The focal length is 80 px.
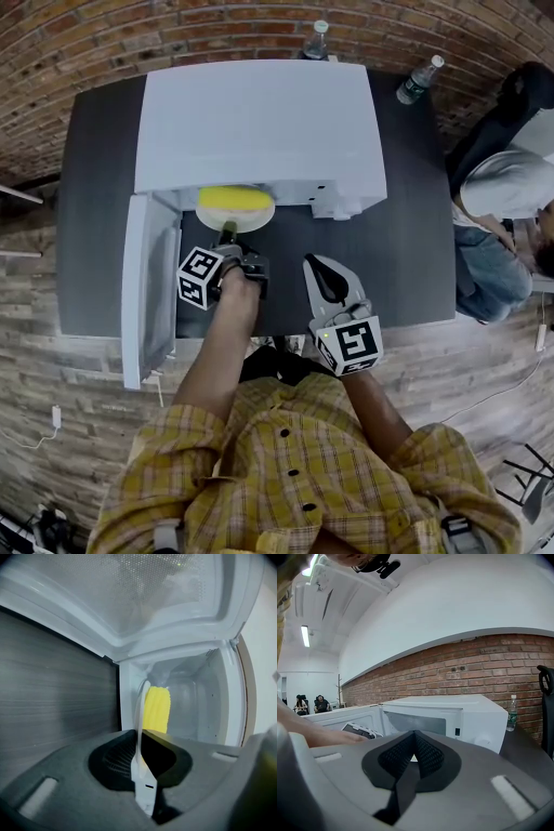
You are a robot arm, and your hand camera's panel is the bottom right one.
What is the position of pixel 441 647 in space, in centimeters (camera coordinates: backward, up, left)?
(-63.9, 39.4, -22.8)

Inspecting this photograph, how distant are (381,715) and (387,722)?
51 millimetres

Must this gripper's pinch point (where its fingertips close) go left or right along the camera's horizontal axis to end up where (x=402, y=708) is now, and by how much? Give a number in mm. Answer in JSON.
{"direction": "left", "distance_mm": 39}

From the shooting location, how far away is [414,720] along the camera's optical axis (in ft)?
1.828

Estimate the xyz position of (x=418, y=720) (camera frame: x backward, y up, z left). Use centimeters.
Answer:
(-54.8, -19.3, -2.0)

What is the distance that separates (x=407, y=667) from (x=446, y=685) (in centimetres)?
45.6

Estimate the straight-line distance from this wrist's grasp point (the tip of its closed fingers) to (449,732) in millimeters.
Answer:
149

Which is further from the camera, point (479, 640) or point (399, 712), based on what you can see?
point (479, 640)

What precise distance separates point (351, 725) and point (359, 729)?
2.3 cm

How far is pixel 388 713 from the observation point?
0.383 m

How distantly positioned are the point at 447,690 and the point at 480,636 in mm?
502

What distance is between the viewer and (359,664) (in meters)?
1.302

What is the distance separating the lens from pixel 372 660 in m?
1.034

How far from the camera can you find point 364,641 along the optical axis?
1.186m

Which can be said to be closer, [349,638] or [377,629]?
[377,629]

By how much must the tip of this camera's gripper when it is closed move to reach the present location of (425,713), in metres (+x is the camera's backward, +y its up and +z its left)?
(-0.129, -0.012, -0.034)

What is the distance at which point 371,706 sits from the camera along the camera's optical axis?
1.050ft

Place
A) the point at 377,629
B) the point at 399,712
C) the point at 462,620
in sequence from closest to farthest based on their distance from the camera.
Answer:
the point at 399,712 → the point at 462,620 → the point at 377,629

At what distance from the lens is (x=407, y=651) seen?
71.8cm

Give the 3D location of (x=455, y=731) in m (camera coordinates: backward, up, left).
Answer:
(-0.192, -0.104, -0.106)

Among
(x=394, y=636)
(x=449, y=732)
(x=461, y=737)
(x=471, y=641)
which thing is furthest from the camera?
(x=394, y=636)

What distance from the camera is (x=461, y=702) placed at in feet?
0.735

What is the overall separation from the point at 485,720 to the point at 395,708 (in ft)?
0.914

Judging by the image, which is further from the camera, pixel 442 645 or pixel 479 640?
pixel 442 645

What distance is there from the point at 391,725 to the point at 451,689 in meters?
0.519

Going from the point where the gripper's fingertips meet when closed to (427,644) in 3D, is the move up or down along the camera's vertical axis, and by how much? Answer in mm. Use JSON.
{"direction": "up", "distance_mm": 444}

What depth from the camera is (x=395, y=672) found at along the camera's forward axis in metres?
0.968
